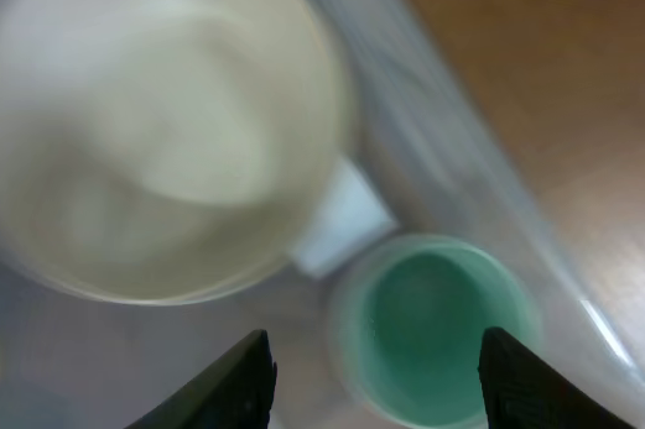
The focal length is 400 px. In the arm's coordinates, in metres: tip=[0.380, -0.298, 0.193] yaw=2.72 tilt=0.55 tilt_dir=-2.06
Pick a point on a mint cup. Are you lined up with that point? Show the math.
Mint cup: pixel (427, 292)
Where the gripper would land: (368, 278)
Gap right in the image: about 0.043 m
Gap up in the image: about -0.009 m
Image right, in the arm's axes = (cos(yaw), sin(yaw)) = (cos(2.72), sin(2.72)) = (-0.912, 0.409)
Image up, in the arm's axes = (-sin(yaw), cos(yaw)) = (-0.409, -0.912)
Move = gap right * image right + gap up * image up = 0.043 * (-0.912, 0.409) + (-0.009) * (-0.409, -0.912) = (-0.036, 0.026) m
Goal = tip + move = (0.380, -0.298) + (-0.036, 0.026) = (0.344, -0.272) m
Length of the move = sqrt((-0.036)^2 + 0.026^2) = 0.044 m
Lined up (within 0.02 m)? 0.044 >= 0.02, so no
